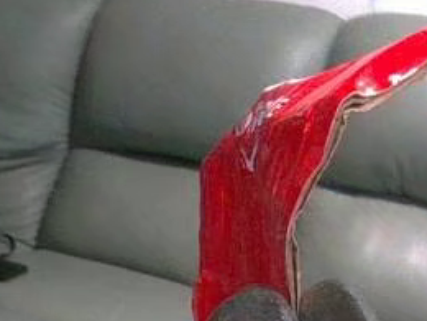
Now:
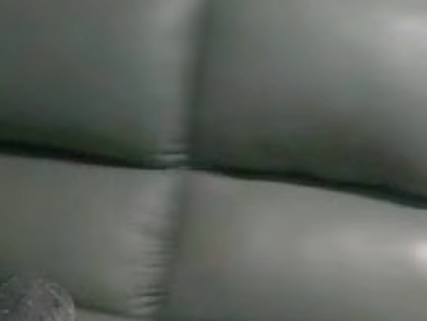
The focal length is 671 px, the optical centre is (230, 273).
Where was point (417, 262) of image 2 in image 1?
out of view
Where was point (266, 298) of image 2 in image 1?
[374, 294]
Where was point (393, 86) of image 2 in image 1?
out of view
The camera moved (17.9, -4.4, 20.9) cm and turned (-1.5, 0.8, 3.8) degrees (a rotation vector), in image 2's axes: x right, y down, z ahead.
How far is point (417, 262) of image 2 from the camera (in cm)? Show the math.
In image 1: out of view, so can't triangulate
Depth by eye ≈ 90.7 cm
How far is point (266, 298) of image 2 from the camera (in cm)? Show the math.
In image 1: (374, 294)
Lens distortion: small
Without the rotation = (374, 294) rotated by (1.5, -0.8, -3.8) degrees = (365, 267)
Disparity in x = 365 − 266 = 99 px
Pixels from centre = 365 − 230 = 135 px
Depth = (focal length × move right − pixels from centre × move ahead) / disparity = (671 × 17.9 − 135 × 20.9) / 99 = (12010.9 − 2821.5) / 99 = 9189.4 / 99 = 92.8 cm
